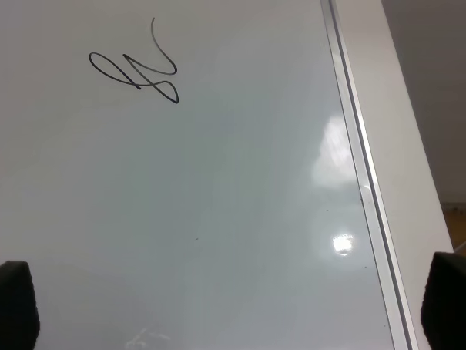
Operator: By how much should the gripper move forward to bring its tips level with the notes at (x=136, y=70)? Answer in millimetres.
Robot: 404 millimetres
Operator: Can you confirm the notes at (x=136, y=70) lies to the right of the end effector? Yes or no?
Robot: No
